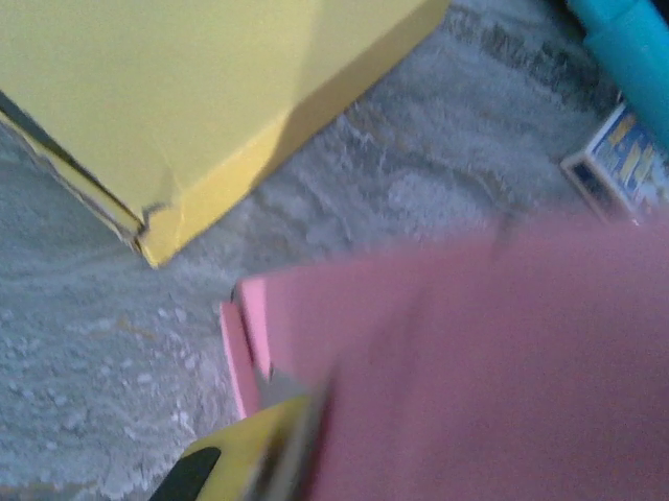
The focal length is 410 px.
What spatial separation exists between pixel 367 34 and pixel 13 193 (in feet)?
0.465

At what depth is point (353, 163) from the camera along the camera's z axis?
0.189 meters

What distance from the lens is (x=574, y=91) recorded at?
258mm

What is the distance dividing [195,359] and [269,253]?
0.159 ft

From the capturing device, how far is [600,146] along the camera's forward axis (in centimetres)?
22.7

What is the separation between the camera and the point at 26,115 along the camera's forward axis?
114mm

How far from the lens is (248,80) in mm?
140

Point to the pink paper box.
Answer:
(471, 346)

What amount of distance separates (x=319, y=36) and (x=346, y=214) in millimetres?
72

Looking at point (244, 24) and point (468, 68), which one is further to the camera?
point (468, 68)

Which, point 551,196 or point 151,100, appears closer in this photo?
point 151,100

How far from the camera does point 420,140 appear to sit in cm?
20.6

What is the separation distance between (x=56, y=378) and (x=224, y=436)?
9.8 cm

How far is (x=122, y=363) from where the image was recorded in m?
0.139

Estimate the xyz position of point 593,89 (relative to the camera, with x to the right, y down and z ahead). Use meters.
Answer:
(0.166, -0.106, 0.266)

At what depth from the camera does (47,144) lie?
11.4cm

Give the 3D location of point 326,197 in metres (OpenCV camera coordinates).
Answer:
(-0.006, -0.023, 0.180)

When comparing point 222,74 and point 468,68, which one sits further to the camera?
point 468,68

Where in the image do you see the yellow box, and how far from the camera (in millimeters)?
[189,94], 131 millimeters
